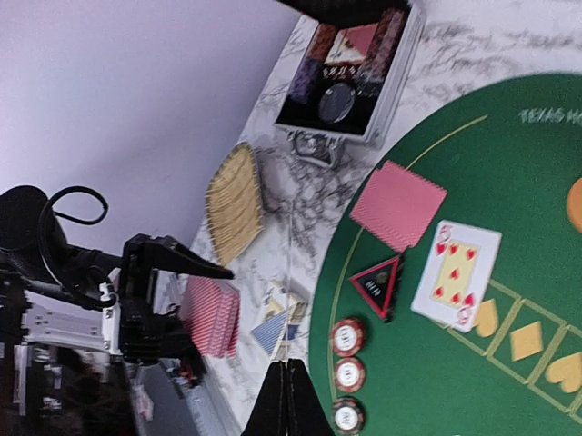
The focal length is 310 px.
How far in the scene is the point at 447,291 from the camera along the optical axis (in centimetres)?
24.8

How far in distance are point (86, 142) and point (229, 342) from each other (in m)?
0.521

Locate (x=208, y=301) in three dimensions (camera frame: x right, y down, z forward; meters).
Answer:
(-0.064, 0.073, 0.257)

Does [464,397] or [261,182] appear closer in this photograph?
[464,397]

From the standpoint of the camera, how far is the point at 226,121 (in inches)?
26.15

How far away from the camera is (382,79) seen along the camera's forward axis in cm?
34.4

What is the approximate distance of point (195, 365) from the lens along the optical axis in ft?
1.826

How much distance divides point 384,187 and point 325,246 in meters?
0.105

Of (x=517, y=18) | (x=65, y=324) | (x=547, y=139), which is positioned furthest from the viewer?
(x=65, y=324)

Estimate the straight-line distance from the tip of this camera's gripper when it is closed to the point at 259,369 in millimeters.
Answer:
370

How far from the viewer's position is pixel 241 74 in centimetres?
62.6

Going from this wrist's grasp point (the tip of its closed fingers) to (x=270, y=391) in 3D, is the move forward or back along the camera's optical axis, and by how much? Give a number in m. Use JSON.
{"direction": "back", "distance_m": 0.020}

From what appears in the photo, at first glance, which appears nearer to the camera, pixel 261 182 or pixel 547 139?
pixel 547 139

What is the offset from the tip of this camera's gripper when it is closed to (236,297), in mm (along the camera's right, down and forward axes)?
(-38, 14, 151)

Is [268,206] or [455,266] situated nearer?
[455,266]

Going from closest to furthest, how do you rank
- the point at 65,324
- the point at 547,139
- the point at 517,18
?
the point at 547,139, the point at 517,18, the point at 65,324

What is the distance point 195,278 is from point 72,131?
458 millimetres

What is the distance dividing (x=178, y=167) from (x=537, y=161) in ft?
2.118

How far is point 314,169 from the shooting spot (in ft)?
1.443

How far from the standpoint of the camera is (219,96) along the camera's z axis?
0.629 meters

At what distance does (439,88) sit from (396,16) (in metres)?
0.117

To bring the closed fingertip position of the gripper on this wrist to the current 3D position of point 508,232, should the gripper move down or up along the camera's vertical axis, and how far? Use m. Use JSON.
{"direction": "up", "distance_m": 0.037}

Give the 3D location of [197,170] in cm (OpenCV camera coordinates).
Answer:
(-19.4, -10.3, 68.8)

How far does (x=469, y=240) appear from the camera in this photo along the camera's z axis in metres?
0.244

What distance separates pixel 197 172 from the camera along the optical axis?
2.266ft

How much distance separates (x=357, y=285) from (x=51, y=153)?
609mm

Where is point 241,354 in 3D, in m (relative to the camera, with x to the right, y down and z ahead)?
(-0.066, 0.220, 0.460)
